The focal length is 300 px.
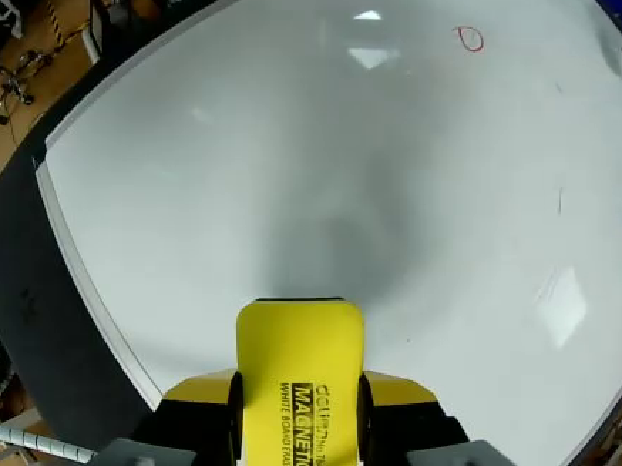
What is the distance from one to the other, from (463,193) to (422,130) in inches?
2.00

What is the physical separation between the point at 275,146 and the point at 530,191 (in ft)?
0.632

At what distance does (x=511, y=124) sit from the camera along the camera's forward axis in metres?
0.190

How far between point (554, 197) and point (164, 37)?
353 millimetres

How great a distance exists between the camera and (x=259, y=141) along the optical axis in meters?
0.187

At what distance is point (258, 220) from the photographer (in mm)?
182

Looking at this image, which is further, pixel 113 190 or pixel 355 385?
pixel 113 190

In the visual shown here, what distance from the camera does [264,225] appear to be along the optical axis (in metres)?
0.182

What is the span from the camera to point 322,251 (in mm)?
180

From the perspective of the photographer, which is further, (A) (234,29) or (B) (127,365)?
(A) (234,29)

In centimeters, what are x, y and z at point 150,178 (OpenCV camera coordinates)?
(-11.1, -3.9, 18.5)

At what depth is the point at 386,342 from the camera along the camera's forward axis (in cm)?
17.5

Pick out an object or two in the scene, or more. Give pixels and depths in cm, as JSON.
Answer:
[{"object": "eraser", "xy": [296, 339], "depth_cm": 10.0}]

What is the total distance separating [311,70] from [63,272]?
246 mm

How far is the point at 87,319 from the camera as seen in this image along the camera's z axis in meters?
0.175

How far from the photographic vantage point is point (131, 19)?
0.693 meters

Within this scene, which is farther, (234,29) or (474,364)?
(234,29)

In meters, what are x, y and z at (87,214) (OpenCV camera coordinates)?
(-0.169, -0.016, 0.182)
